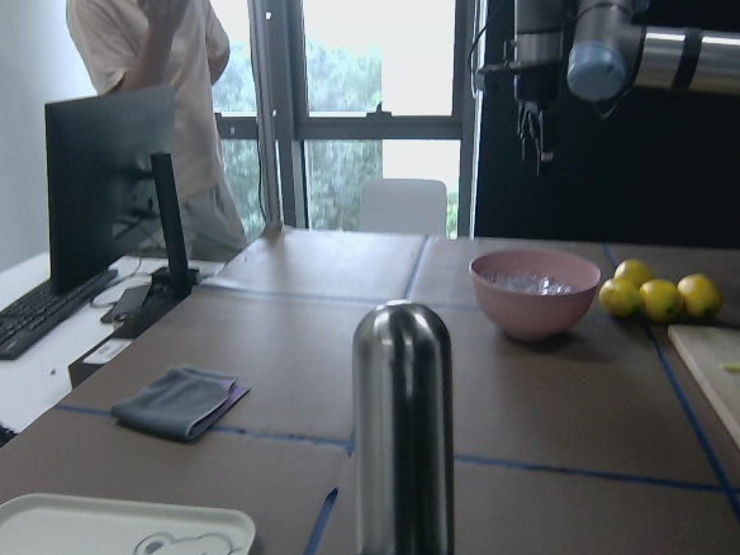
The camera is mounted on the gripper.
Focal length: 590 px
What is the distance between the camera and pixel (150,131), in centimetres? Roughly 124.9 cm from the viewpoint.
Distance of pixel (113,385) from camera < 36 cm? Nope.
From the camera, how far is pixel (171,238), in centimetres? The depth is 121.8 cm.
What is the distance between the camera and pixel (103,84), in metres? Around 1.502 m.
